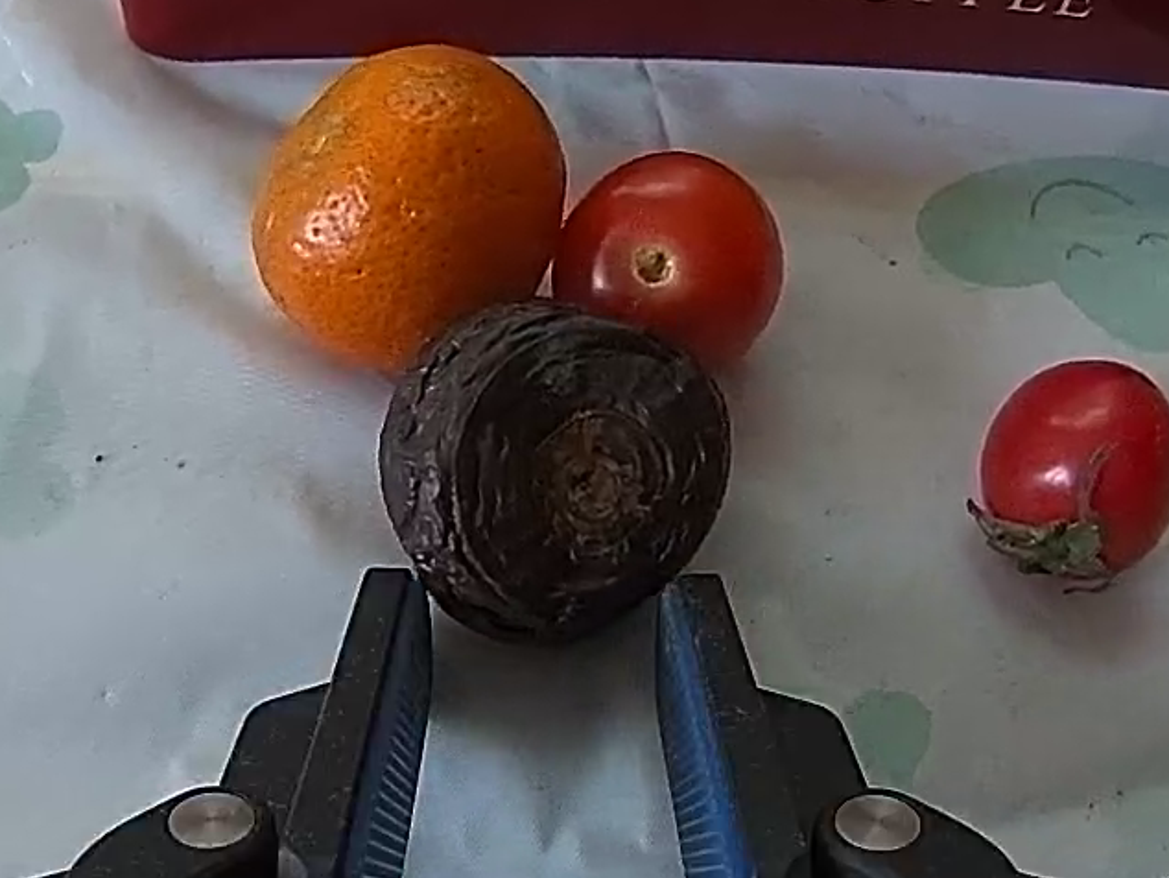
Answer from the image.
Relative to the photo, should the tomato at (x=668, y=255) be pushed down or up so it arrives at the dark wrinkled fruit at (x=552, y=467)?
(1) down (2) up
1

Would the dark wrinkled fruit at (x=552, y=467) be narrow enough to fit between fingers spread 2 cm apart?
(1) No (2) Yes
1

